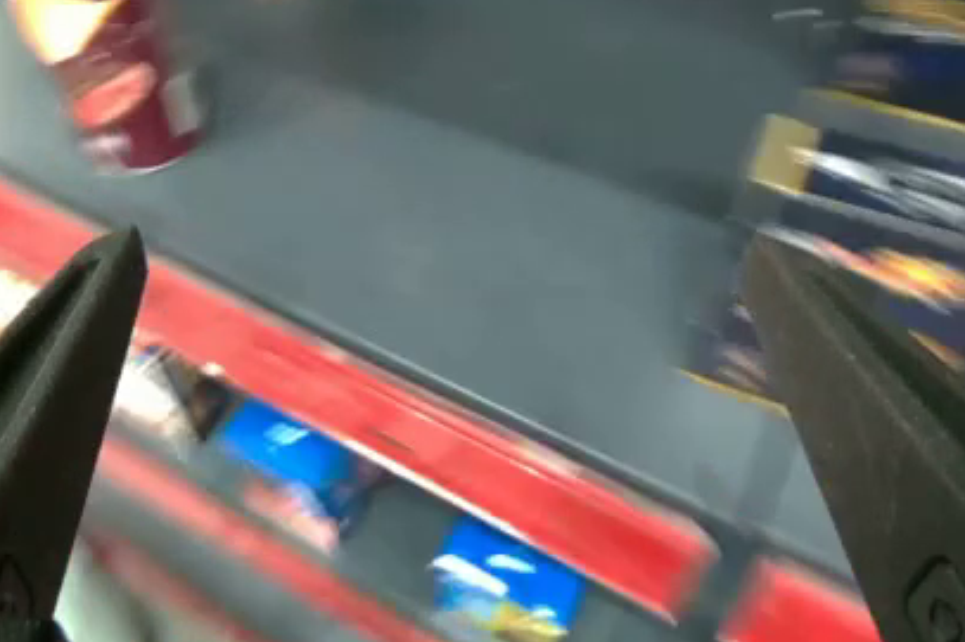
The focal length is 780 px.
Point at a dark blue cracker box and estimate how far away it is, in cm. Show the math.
Location: (508, 588)
Edge pixels: (439, 554), (571, 625)
Span in the image = √((571 − 439)² + (625 − 554)²) = 150 px
Physical span ≈ 9.7 cm
Distance from the camera = focal length × physical span ÷ span in the image = 780 × 9.7 ÷ 150 = 50.4 cm
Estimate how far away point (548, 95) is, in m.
0.411
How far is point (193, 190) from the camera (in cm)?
38.6
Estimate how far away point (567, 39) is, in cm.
43.7
